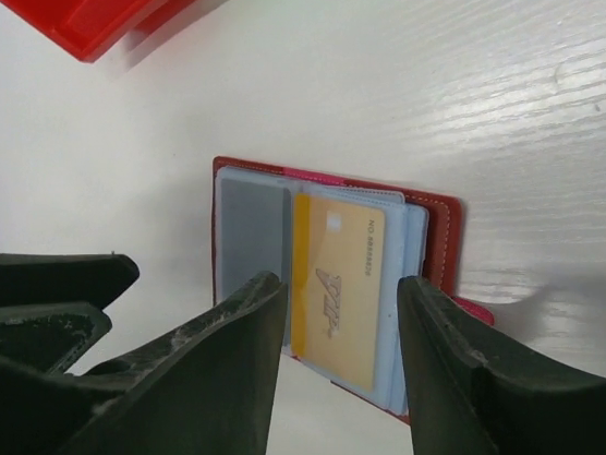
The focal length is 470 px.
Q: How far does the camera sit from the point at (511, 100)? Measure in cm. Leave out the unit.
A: 16.3
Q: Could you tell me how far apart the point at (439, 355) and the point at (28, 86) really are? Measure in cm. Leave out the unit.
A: 52.6
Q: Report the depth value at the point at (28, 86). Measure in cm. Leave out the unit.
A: 49.0
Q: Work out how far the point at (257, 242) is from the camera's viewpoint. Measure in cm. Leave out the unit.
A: 26.3
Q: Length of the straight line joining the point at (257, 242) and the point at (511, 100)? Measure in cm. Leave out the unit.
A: 15.1
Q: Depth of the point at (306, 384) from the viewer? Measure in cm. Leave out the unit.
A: 26.7
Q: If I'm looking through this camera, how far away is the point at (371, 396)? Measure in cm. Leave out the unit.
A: 22.1
